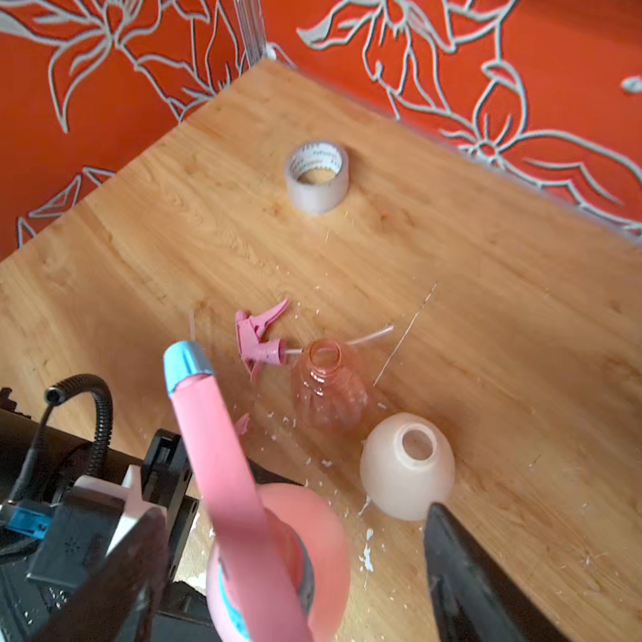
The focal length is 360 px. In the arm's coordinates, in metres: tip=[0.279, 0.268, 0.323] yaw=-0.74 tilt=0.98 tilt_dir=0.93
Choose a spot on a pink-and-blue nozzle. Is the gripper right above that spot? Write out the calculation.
Pink-and-blue nozzle: at (222, 461)
Where the gripper would land: (341, 532)
Offset right in the picture: about -0.023 m
Offset up in the picture: about 0.014 m
Picture right, in the arm's axes = (cos(yaw), sin(yaw)) = (cos(-0.74), sin(-0.74)) = (0.738, -0.674)
Picture up, in the arm's axes = (-sin(yaw), cos(yaw)) = (0.674, 0.738)
Move = offset right * picture right + offset up * picture up = -0.023 * (0.738, -0.674) + 0.014 * (0.674, 0.738) = (-0.008, 0.026) m
Target = tip + move = (0.279, 0.268) + (-0.008, 0.026) = (0.271, 0.294) m
Length of the move = sqrt((-0.008)^2 + 0.026^2) = 0.027 m
Lined up (within 0.02 m)? 0.027 >= 0.02, so no
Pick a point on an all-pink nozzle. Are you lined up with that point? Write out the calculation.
All-pink nozzle: at (258, 340)
Where the gripper would land: (341, 532)
Offset right in the picture: about -0.093 m
Offset up in the picture: about 0.191 m
Picture right, in the arm's axes = (cos(yaw), sin(yaw)) = (cos(-0.74), sin(-0.74)) = (0.738, -0.674)
Picture up, in the arm's axes = (-sin(yaw), cos(yaw)) = (0.674, 0.738)
Move = offset right * picture right + offset up * picture up = -0.093 * (0.738, -0.674) + 0.191 * (0.674, 0.738) = (0.060, 0.204) m
Target = tip + move = (0.279, 0.268) + (0.060, 0.204) = (0.339, 0.472) m
Length of the move = sqrt(0.060^2 + 0.204^2) = 0.213 m
Lined up (within 0.02 m)? 0.213 >= 0.02, so no
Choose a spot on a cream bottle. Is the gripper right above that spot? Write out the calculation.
Cream bottle: at (407, 465)
Where the gripper would land: (341, 532)
Offset right in the picture: about 0.052 m
Offset up in the picture: about 0.038 m
Picture right, in the arm's axes = (cos(yaw), sin(yaw)) = (cos(-0.74), sin(-0.74)) = (0.738, -0.674)
Picture up, in the arm's axes = (-sin(yaw), cos(yaw)) = (0.674, 0.738)
Move = offset right * picture right + offset up * picture up = 0.052 * (0.738, -0.674) + 0.038 * (0.674, 0.738) = (0.064, -0.007) m
Target = tip + move = (0.279, 0.268) + (0.064, -0.007) = (0.343, 0.261) m
Length of the move = sqrt(0.064^2 + (-0.007)^2) = 0.064 m
Lined up (within 0.02 m)? 0.064 >= 0.02, so no
